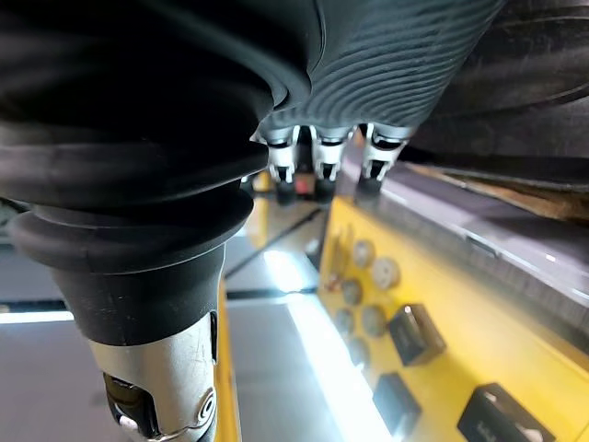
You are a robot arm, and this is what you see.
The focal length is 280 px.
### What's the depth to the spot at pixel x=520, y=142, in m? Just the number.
0.139

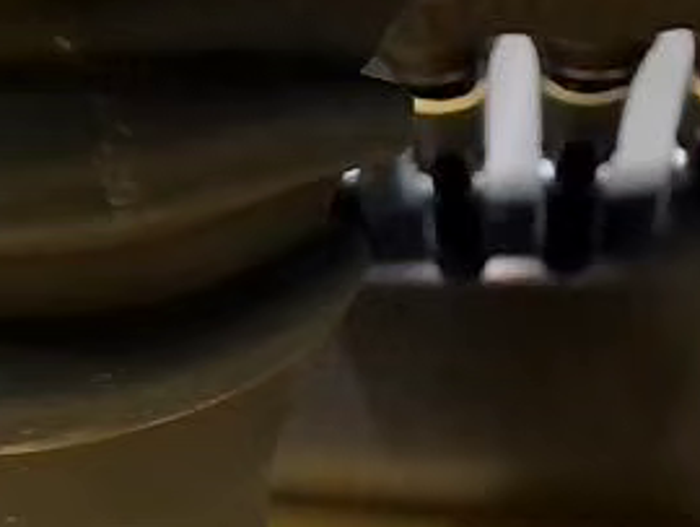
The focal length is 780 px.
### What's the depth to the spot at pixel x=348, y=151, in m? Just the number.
0.061

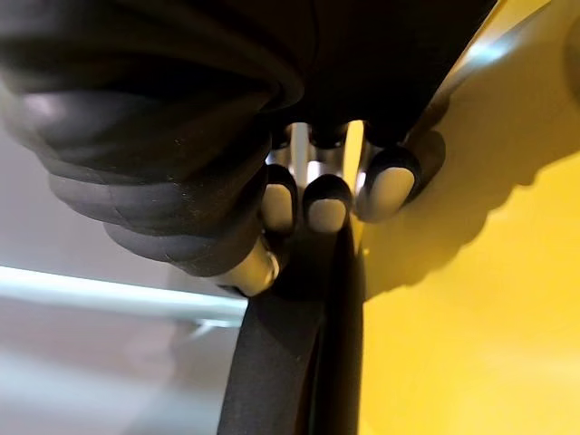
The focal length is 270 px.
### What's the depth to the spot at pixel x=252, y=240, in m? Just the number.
0.091

